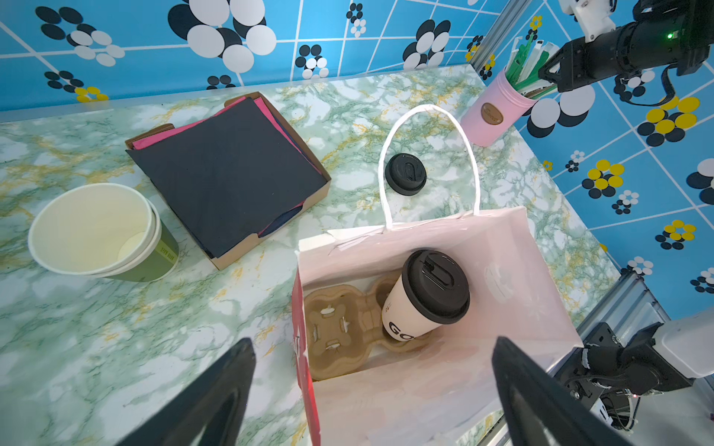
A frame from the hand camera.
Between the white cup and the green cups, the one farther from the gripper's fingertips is the green cups.
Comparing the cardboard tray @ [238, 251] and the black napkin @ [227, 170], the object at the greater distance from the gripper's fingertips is the black napkin.
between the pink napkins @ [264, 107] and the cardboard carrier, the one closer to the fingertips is the cardboard carrier.
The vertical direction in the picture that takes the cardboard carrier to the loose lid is up.
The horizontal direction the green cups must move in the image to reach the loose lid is right.
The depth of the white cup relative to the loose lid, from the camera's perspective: closer.
